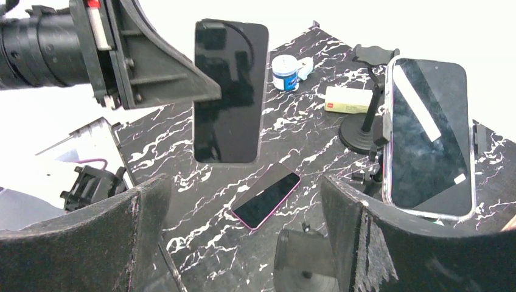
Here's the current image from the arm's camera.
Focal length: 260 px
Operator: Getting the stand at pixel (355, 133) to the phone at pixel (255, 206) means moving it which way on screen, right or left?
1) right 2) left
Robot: 2) left
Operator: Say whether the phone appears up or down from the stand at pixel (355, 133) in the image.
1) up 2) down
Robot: 2) down
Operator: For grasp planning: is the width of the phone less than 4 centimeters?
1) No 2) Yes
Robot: 1) No
